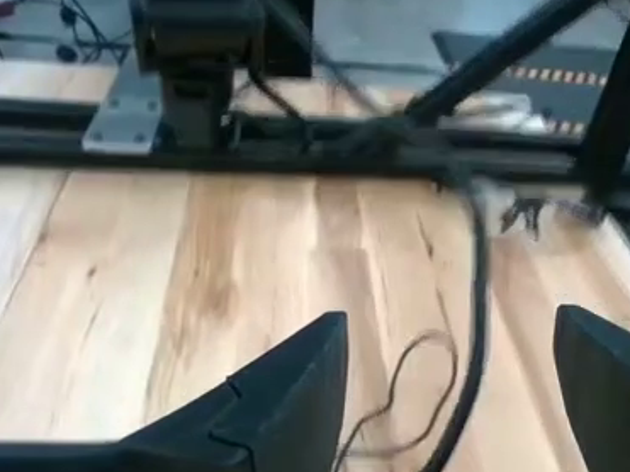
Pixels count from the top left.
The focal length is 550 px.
nearer the camera? the spot at [461, 450] or the spot at [165, 87]
=> That's the spot at [461, 450].
camera distance: the spot at [65, 11] less than the spot at [255, 308]? Reply YES or NO.
=> NO
Judging from the image, how far is the spot at [77, 138] from the spot at [255, 308], in centimeters? A rough figure will do.
=> Somewhere around 22 centimetres.
the spot at [77, 138] or the spot at [90, 60] nearer to camera
=> That would be the spot at [77, 138].
Give the 3D distance separating the spot at [65, 11] and the spot at [461, 450]. Report lengths in centimeters. A rough figure will do.
=> I get 262 centimetres.
Estimate the camera's range to the spot at [43, 374]. Report lengths in centimeters. A rough figure will do.
=> That's 32 centimetres.
Please give distance of the spot at [165, 87] from the spot at [90, 60]. Report lengths in centimeters. A rough figure will do.
=> I'd say 195 centimetres.
